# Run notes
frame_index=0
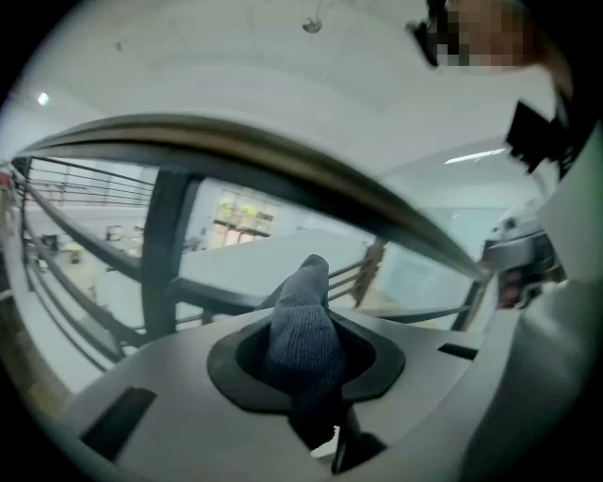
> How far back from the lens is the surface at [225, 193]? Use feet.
19.9 feet
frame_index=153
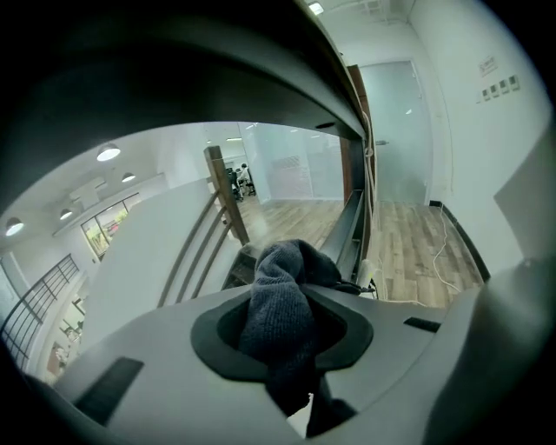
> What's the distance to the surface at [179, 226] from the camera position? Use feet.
3.6 feet
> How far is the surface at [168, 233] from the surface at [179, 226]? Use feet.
0.4 feet
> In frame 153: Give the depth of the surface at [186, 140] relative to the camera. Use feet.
6.2 feet
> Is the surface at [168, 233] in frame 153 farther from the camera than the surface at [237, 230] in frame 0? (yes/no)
no
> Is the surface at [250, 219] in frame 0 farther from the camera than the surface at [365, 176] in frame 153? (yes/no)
yes
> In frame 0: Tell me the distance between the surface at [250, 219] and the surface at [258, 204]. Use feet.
2.6 feet
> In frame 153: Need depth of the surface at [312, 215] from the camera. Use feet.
6.8 feet
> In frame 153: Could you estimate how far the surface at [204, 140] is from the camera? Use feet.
6.2 feet
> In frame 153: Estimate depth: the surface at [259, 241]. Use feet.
5.5 feet
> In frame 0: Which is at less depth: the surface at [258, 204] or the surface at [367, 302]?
the surface at [367, 302]
